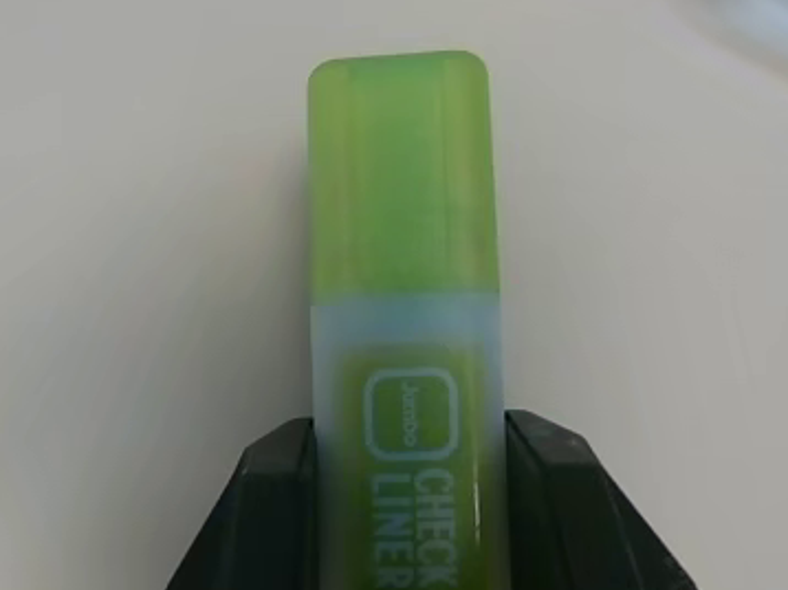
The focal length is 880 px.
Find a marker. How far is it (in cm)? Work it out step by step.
Location: (403, 329)
Edge pixels: (319, 427), (503, 421)
Size in the image = sqrt((503 - 319)^2 + (427 - 421)^2) = 184 px
True size: about 2.3 cm
Distance from the camera = focal length * true size / size in the image = 880 * 2.3 / 184 = 11.0 cm
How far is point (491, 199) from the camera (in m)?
0.111
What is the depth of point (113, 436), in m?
0.154
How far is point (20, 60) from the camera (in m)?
0.169
